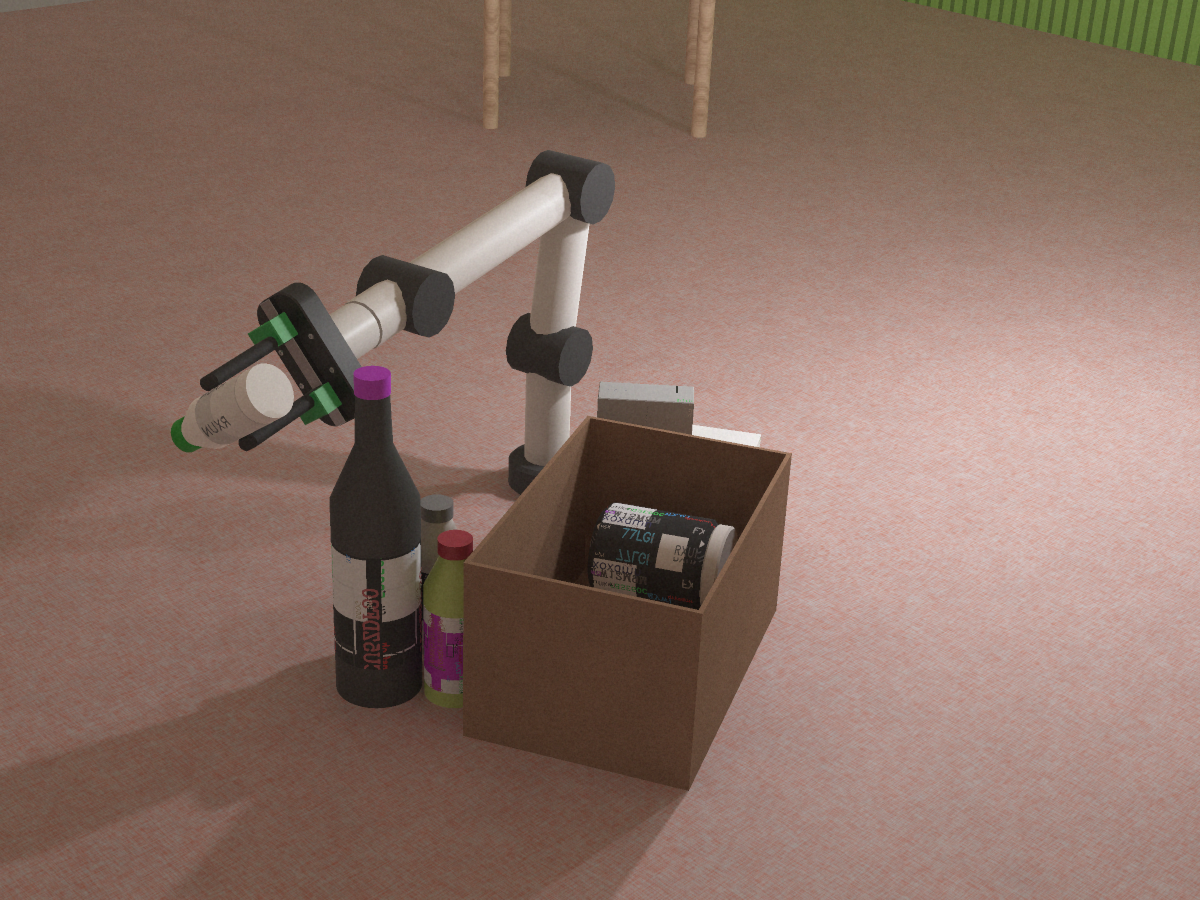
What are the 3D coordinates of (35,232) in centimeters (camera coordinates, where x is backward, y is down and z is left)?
(-250.7, -32.1, 83.3)

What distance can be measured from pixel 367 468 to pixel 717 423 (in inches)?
27.86

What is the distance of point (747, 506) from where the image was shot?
1600 mm

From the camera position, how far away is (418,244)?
99.39 inches

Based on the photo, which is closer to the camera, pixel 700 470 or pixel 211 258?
pixel 700 470

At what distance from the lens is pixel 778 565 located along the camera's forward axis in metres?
1.607

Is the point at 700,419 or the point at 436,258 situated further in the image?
the point at 700,419

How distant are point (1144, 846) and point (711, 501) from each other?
49.7 centimetres

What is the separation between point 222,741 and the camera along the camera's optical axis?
142.2 centimetres

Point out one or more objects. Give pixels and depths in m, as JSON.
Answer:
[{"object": "jar", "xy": [658, 554], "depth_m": 1.530}]

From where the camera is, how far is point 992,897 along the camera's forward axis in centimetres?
128.6

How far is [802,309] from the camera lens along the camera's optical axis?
7.710 ft

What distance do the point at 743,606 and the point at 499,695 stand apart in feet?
0.745

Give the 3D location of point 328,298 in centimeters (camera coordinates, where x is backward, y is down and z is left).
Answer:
(-231.9, -20.7, 37.1)

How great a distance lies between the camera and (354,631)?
56.75 inches

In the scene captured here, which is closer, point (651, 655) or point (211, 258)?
point (651, 655)

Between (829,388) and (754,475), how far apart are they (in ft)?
1.833

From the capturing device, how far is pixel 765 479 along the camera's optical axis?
5.190ft
